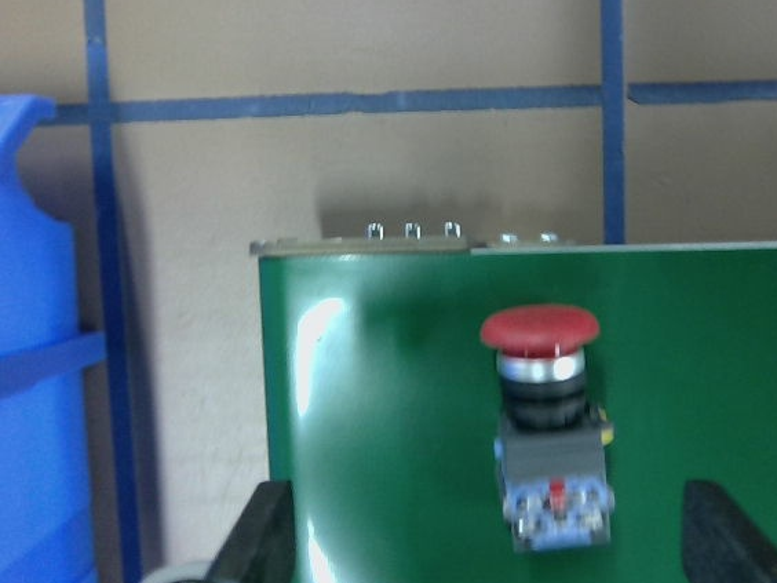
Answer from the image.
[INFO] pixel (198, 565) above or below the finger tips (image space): below
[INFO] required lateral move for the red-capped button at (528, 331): right
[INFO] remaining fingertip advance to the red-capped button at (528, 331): 72 millimeters
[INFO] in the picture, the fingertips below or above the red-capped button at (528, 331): below
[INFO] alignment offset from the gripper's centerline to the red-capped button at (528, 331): 17 millimeters to the right; 25 millimeters up
